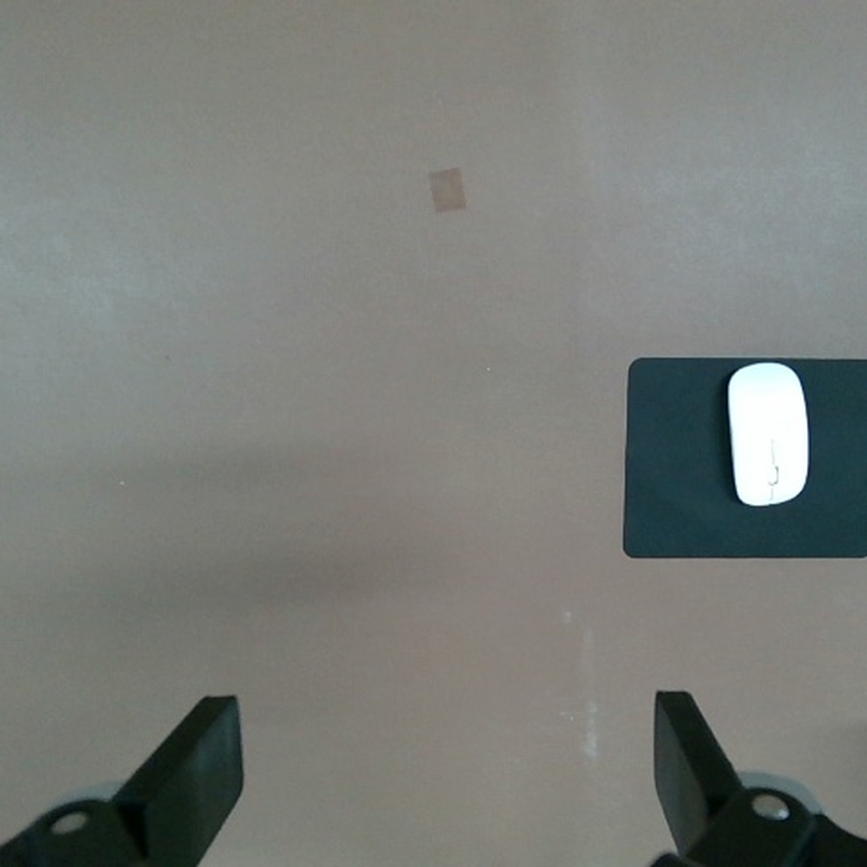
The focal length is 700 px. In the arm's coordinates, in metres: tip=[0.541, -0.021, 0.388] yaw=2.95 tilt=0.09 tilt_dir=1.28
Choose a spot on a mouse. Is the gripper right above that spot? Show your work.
Mouse: at (764, 392)
Going straight down, the gripper lands at: (486, 431)
Gap right in the picture ≈ 0.214 m
Gap up in the picture ≈ 0.027 m
Picture right, in the arm's axes = (cos(yaw), sin(yaw)) = (cos(2.95), sin(2.95)) = (-0.982, 0.190)
Picture up, in the arm's axes = (-sin(yaw), cos(yaw)) = (-0.190, -0.982)
Move = gap right × picture right + gap up × picture up = 0.214 × (-0.982, 0.190) + 0.027 × (-0.190, -0.982) = (-0.215, 0.014) m
Goal = tip + move = (0.541, -0.021) + (-0.215, 0.014) = (0.326, -0.007) m
Distance to move = √((-0.215)² + 0.014²) = 0.215 m
Lined up (within 0.02 m)? 0.215 ≥ 0.02, so no
